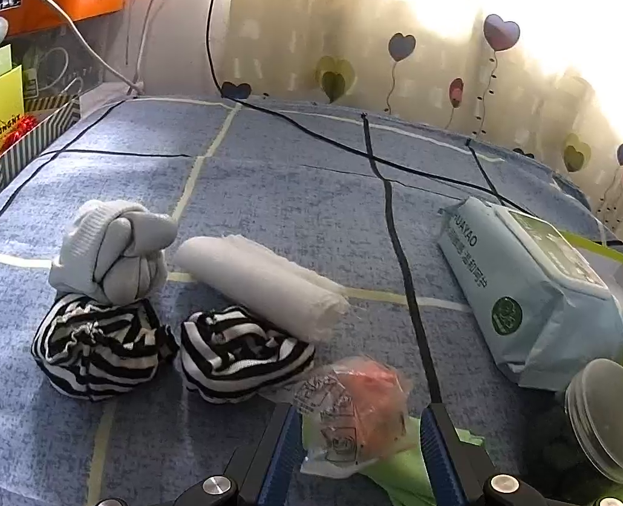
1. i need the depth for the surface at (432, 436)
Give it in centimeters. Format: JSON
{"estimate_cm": 9.3}
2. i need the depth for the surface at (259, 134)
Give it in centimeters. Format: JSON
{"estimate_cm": 40.2}
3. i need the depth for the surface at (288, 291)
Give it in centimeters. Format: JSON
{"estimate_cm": 18.1}
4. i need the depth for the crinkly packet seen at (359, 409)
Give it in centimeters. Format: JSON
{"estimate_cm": 13.5}
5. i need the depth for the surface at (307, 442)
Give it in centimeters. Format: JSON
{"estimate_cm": 13.2}
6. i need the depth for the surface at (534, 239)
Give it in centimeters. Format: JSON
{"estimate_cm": 21.4}
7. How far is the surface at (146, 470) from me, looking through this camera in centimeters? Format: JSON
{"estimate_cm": 12.9}
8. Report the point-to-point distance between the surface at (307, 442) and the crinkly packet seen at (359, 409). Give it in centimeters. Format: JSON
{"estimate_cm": 2.5}
